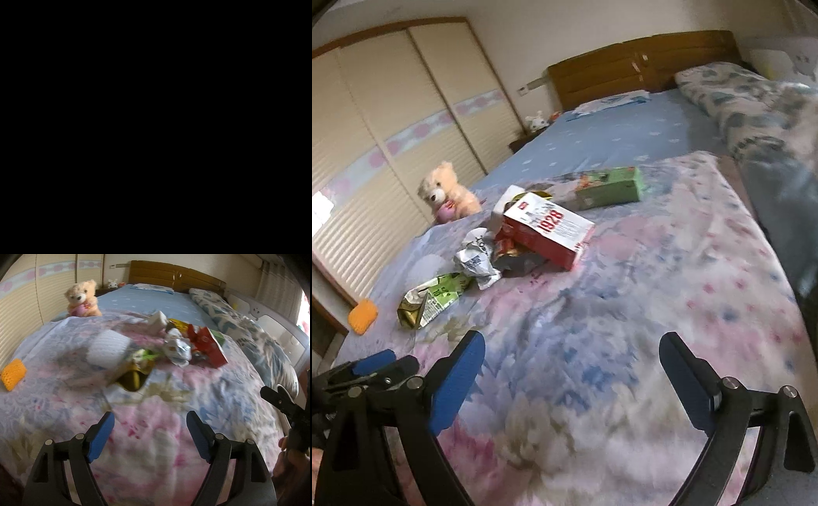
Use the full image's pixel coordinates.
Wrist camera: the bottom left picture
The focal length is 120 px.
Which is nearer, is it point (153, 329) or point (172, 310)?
point (153, 329)

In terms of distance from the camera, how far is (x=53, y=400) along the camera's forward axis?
0.15 metres

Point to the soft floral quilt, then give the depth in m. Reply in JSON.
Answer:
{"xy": [155, 438], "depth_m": 0.138}

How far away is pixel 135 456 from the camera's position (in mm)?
121

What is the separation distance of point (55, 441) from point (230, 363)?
0.40 meters

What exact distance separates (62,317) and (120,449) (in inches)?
27.72

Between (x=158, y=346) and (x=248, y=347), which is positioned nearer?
(x=158, y=346)

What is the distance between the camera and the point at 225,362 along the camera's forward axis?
8.87 inches

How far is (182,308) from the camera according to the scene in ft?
2.80

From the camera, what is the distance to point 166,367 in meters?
0.23

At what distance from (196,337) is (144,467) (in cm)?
23.8

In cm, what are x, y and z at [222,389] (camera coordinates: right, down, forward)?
(14.6, 1.5, 20.5)

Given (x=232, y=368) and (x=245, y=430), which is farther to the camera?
(x=232, y=368)

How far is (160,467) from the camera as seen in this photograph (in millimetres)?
114

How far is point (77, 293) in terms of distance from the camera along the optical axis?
0.31 m

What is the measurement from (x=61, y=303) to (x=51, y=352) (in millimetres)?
1564

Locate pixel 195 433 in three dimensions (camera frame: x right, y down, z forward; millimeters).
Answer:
(37, 42, 85)

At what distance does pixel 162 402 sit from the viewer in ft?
0.57
